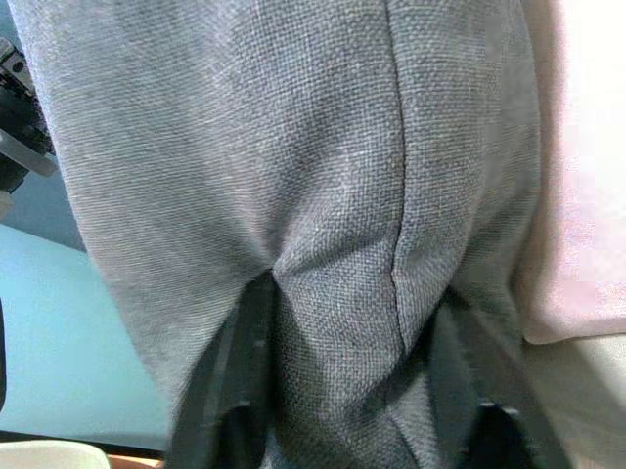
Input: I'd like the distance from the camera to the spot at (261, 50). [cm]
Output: That's 6.9 centimetres.
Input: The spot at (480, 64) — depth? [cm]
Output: Approximately 7.1 centimetres.
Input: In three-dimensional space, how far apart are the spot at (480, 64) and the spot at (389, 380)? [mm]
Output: Somewhere around 64 millimetres.
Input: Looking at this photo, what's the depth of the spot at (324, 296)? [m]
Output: Roughly 0.082 metres.
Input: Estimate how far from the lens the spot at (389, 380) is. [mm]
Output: I'd estimate 85 millimetres.
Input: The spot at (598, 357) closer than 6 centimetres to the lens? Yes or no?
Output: No
